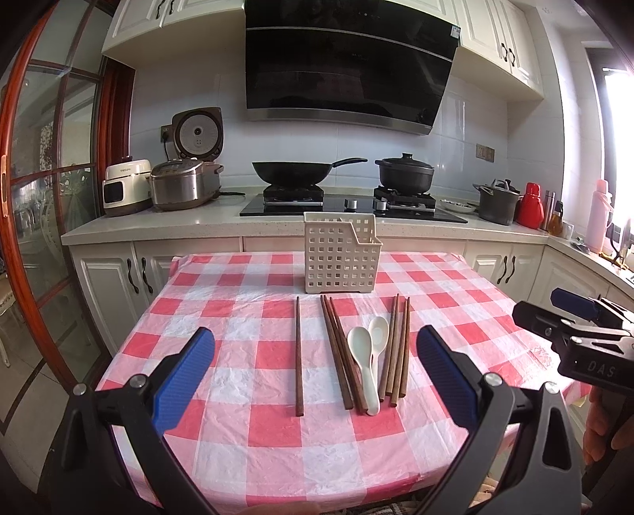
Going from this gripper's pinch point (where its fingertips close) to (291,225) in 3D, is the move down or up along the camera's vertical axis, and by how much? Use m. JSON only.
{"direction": "up", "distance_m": 0.129}

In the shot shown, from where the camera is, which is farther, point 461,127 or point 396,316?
point 461,127

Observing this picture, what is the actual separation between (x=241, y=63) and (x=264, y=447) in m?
1.41

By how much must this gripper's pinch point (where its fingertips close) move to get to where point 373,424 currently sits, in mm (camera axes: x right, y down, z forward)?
(64, 148, 92)

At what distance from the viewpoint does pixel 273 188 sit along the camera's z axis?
83.9 centimetres

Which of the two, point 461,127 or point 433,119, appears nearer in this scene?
point 433,119

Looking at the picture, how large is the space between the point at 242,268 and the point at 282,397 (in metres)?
0.38

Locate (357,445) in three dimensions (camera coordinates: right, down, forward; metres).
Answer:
(0.043, 0.192, 0.199)

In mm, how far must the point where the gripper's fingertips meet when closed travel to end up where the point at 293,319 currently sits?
284

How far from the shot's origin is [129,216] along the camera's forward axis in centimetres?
75.7

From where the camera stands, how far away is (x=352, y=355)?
1.031 feet

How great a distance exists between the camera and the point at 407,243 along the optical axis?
717mm

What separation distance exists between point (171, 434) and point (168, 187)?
81.7cm

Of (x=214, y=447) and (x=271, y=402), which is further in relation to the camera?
(x=271, y=402)

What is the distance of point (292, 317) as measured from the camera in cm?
41.2

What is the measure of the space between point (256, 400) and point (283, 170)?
71.3 cm

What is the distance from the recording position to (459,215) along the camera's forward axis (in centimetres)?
90.6

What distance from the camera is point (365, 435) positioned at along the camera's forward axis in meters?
0.21

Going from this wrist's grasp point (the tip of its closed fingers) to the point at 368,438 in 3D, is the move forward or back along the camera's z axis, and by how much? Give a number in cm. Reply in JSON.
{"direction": "forward", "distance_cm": 7.6}

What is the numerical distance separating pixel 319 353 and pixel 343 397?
3.39 inches

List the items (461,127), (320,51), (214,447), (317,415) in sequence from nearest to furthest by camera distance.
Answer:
(214,447)
(317,415)
(320,51)
(461,127)

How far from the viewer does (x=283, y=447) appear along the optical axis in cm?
19.6

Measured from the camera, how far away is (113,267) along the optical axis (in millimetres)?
645

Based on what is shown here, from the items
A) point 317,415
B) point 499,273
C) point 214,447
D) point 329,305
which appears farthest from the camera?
point 499,273

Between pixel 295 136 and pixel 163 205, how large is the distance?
0.69m

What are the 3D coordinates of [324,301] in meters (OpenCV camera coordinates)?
(0.016, 0.077, 0.455)

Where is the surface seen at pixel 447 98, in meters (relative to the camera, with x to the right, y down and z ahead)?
(0.775, -0.950, 1.047)
